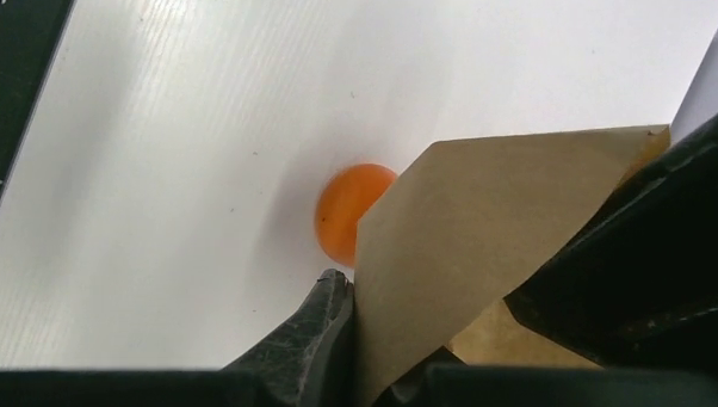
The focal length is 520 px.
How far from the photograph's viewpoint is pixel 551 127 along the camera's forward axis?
55.6 cm

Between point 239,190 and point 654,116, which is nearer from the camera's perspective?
point 239,190

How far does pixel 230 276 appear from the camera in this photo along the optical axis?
392mm

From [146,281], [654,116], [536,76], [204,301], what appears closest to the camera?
[146,281]

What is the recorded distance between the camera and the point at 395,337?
0.299 ft

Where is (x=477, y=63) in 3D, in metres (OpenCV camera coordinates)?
(0.108, -0.127, 0.469)

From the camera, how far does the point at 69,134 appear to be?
0.304m

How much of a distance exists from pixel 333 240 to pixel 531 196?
32.0 cm

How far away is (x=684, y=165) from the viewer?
82mm

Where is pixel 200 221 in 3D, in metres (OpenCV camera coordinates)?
(-0.112, 0.013, 0.366)

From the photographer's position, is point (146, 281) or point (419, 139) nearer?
point (146, 281)

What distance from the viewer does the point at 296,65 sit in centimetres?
37.1

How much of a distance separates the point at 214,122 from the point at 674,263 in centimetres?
30.8

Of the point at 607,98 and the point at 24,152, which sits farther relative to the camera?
the point at 607,98

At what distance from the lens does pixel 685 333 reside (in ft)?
0.309

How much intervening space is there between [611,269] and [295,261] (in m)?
0.335

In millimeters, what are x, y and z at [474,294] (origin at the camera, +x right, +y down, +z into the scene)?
(20, 16, 90)

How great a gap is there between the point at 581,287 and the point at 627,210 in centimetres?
2.4

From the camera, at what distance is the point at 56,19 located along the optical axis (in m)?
0.287

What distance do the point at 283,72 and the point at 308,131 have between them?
1.92 inches

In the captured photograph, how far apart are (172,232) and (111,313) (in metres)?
0.068

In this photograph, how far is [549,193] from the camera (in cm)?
9.6

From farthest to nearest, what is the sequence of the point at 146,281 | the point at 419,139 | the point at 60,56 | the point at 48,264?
the point at 419,139, the point at 146,281, the point at 48,264, the point at 60,56
